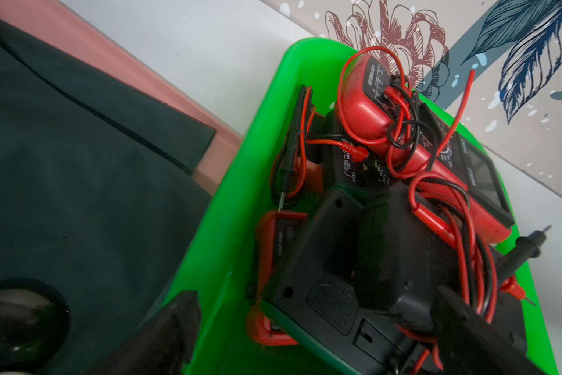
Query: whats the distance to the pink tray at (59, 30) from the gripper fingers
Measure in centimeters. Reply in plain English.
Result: Distance is 29.7 cm.
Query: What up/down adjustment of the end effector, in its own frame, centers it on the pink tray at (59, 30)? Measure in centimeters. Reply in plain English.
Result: For the arm to point straight at the pink tray at (59, 30), its up/down shift in the gripper's frame is 8.5 cm up.
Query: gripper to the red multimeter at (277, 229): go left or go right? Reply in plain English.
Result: Left, as far as I can tell.
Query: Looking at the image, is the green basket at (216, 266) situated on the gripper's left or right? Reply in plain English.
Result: I'd say left.
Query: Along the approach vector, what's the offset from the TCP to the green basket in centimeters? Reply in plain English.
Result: 2.0 cm along the approach axis.
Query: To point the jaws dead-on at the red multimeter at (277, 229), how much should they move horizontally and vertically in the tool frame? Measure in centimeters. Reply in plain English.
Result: The gripper should go 2.7 cm to the left and 3.2 cm down.
